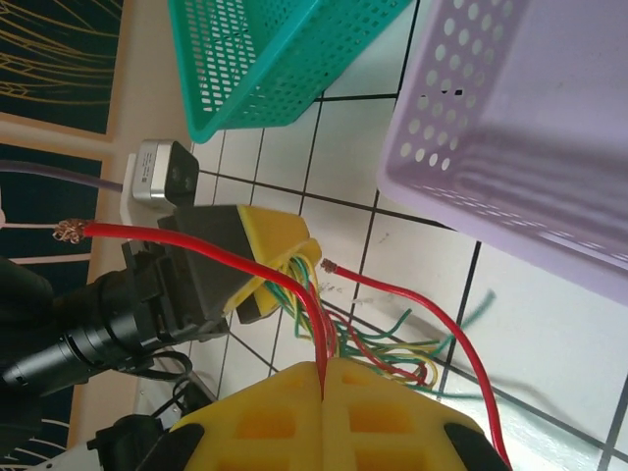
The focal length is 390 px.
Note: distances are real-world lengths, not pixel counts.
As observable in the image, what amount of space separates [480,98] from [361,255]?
0.159 metres

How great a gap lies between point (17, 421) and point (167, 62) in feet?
1.958

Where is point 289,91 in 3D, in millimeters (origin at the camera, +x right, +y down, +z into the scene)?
(-23, -142, 371)

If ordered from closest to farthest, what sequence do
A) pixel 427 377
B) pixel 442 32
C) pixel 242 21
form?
pixel 442 32, pixel 427 377, pixel 242 21

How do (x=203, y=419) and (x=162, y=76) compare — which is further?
(x=162, y=76)

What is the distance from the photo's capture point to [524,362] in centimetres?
24.7

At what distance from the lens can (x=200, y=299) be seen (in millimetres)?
186

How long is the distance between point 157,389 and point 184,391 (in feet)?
0.507

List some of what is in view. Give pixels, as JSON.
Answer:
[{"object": "red cable", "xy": [319, 338]}]

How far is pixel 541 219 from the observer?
0.795 ft

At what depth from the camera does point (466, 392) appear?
0.274 m

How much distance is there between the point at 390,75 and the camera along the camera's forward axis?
0.340 m

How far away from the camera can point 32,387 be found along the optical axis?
9.00 inches

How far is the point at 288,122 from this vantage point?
0.429 metres

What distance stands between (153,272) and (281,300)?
9.5 cm

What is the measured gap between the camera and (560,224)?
234 millimetres

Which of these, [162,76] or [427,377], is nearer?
[427,377]

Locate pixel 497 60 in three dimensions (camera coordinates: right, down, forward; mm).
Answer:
(124, -120, 258)
